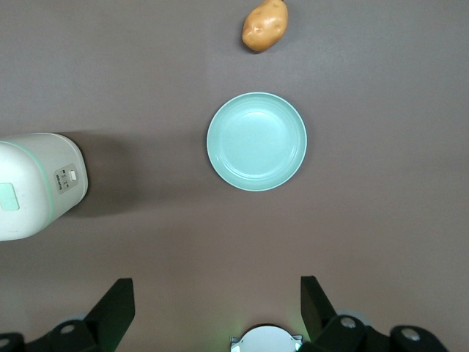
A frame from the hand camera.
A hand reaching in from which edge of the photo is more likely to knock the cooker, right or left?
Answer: Left.
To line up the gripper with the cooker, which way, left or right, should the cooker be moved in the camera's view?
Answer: Right.
